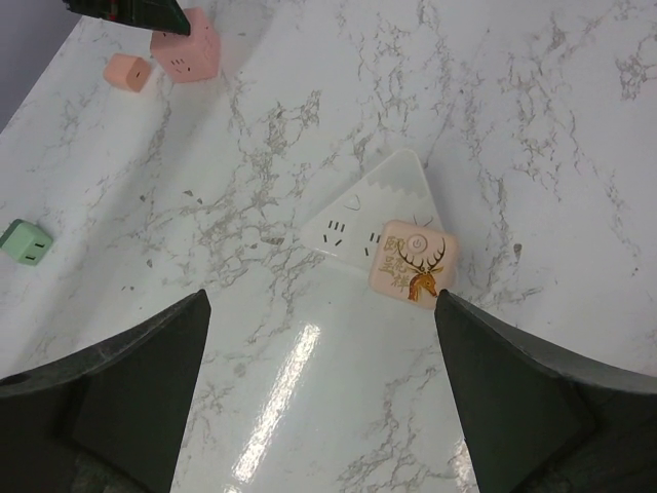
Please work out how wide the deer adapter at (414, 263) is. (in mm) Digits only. 57
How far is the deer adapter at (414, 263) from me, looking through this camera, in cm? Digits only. 28.9
